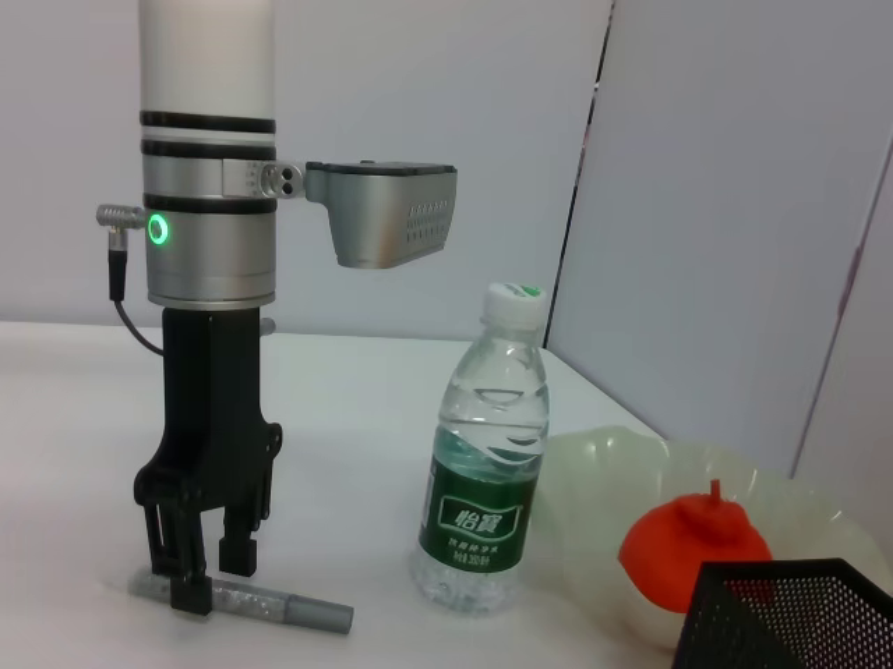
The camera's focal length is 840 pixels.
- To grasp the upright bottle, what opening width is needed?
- My estimate is 58 millimetres.
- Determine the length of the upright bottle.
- Roughly 178 millimetres at its longest.
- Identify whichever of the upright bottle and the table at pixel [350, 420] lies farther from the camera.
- Probably the table.
